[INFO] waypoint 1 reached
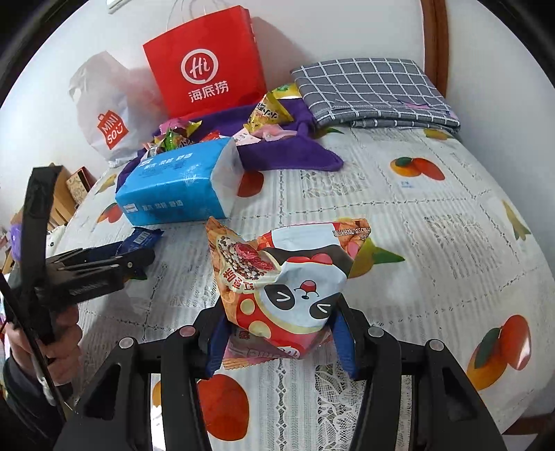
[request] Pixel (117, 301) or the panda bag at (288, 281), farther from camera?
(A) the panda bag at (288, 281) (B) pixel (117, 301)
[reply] B
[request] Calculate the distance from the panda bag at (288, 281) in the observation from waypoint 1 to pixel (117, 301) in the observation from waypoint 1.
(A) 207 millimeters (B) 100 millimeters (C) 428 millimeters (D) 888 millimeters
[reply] A
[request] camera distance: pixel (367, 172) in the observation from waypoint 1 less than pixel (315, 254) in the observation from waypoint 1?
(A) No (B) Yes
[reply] A
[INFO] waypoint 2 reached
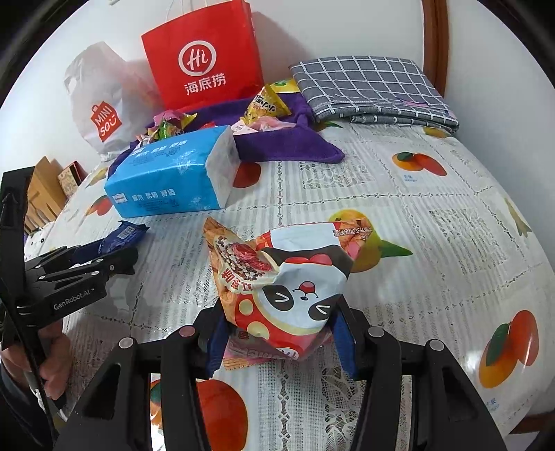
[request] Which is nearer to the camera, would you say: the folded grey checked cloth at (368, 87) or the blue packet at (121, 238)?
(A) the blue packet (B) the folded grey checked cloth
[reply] A
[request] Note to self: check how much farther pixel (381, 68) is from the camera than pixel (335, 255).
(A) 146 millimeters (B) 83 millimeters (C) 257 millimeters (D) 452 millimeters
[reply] C
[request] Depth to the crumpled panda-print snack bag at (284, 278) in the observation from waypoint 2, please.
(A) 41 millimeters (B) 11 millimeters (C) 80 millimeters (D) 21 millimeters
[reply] C
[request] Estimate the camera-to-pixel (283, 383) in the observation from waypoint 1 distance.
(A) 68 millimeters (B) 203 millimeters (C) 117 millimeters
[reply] C
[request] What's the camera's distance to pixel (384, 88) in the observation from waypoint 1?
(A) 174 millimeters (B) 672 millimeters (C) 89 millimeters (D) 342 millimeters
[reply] D
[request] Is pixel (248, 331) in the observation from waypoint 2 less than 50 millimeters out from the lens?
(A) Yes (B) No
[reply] B
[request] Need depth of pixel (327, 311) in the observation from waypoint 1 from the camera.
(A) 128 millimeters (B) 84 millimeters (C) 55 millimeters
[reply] B
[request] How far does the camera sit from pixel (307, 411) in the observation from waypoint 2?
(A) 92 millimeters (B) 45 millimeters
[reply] A
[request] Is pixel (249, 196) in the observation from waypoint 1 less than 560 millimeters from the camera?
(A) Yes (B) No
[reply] A
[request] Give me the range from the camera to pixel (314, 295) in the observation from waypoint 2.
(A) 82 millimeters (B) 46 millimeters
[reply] A
